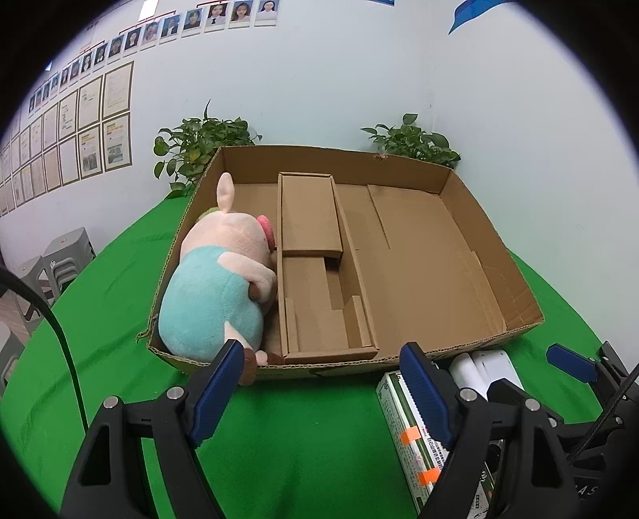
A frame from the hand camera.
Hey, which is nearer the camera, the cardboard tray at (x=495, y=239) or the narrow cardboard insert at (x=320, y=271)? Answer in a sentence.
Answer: Out of the cardboard tray at (x=495, y=239) and the narrow cardboard insert at (x=320, y=271), closest to the camera is the narrow cardboard insert.
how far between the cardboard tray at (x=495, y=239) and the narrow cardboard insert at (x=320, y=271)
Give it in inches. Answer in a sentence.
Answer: The Euclidean distance from the cardboard tray at (x=495, y=239) to the narrow cardboard insert at (x=320, y=271) measures 11 in.
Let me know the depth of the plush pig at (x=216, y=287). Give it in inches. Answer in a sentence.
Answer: The plush pig at (x=216, y=287) is at a depth of 7 in.
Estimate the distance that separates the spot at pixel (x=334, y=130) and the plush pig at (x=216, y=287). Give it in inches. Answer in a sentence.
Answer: A straight line from the spot at pixel (x=334, y=130) to the plush pig at (x=216, y=287) would be 43 in long.
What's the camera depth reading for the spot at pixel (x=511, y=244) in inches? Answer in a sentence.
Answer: The photo places the spot at pixel (x=511, y=244) at a depth of 24 in.
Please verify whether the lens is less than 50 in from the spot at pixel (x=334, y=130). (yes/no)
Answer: Yes
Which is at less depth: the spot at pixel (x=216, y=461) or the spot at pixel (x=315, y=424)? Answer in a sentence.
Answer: From the camera's viewpoint, the closer of the spot at pixel (x=216, y=461) and the spot at pixel (x=315, y=424) is the spot at pixel (x=216, y=461).
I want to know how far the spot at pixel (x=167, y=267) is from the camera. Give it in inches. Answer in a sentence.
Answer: The spot at pixel (x=167, y=267) is at a depth of 8 in.
